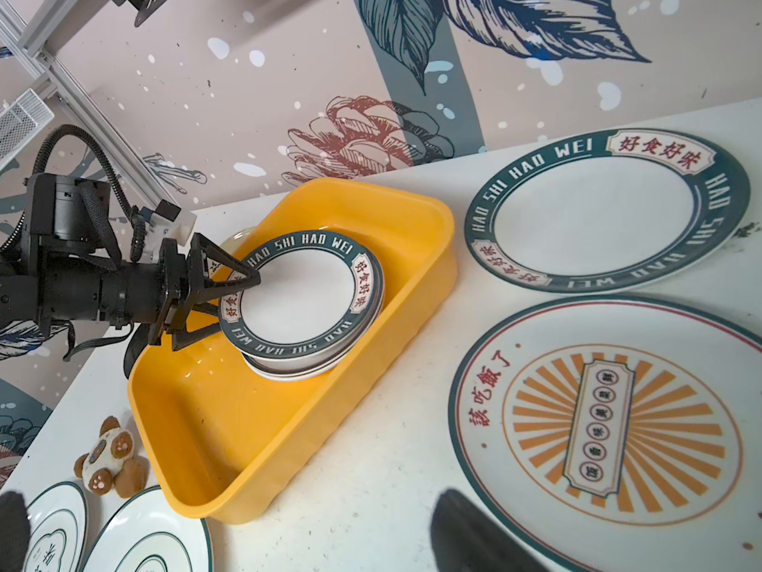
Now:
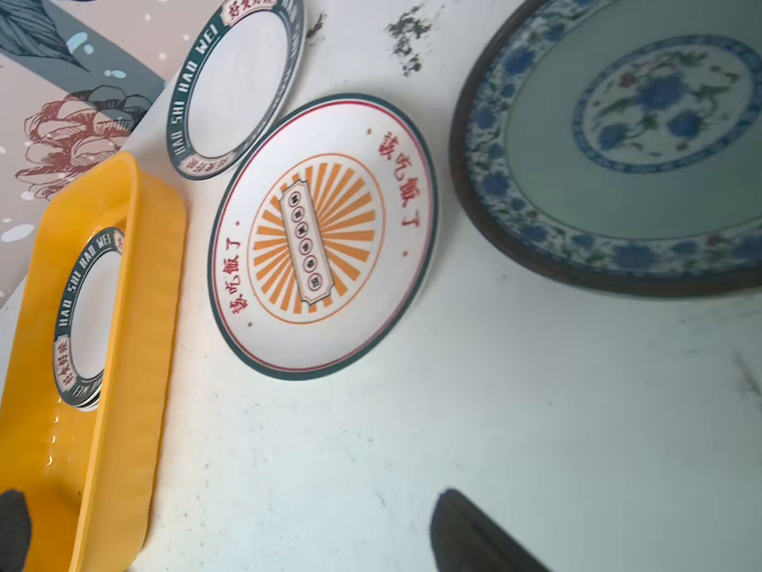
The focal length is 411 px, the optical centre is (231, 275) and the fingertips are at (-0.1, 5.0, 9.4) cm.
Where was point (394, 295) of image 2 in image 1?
out of view
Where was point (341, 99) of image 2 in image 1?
[747, 337]
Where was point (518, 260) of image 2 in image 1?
out of view
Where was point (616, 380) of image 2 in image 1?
out of view
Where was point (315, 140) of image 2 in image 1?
[673, 345]
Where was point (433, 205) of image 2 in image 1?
out of view
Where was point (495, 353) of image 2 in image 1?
out of view
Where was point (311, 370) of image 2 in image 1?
[546, 548]
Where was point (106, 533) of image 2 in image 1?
[247, 495]
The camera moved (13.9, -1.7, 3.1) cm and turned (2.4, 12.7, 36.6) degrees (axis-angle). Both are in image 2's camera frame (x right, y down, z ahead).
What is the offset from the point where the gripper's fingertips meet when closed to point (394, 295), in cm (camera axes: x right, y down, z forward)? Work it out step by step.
In image 1: out of view, so can't triangulate
Depth by eye ≈ 22.2 cm
Right of the camera = (x - centre x) * depth / focal length = (394 - 231) * 22.2 / 411 = 8.8 cm
Down from the camera = (y - centre y) * depth / focal length = (295 - 275) * 22.2 / 411 = 1.1 cm
From the fingertips = (right, down, depth) - fingertips = (8.8, 1.1, 22.2) - (-0.1, 5.0, 9.4) = (8.9, -3.9, 12.8) cm
Would closing now pinch that exact spot? no
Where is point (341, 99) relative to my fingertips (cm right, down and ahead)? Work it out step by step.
In image 1: (747, 337)
Lens distortion: small
With the camera's turn undone = (747, 337) rotated by (-2.4, -12.7, -36.6) degrees = (519, 108)
Shift in x = 519 - 341 = 178 px
Pixels from centre = 519 - 231 = 288 px
Depth = (focal length * move right - pixels from centre * move ahead) / shift = (411 * 13.9 - 288 * 3.1) / 178 = (5712.9 - 892.8) / 178 = 4820.1 / 178 = 27.1 cm
Right of the camera ≈ 7.3 cm
Down from the camera ≈ -10.9 cm
From the fingertips = (right, down, depth) - fingertips = (7.3, -10.9, 27.1) - (-0.1, 5.0, 9.4) = (7.4, -15.9, 17.7) cm
Would closing now pinch that exact spot? no
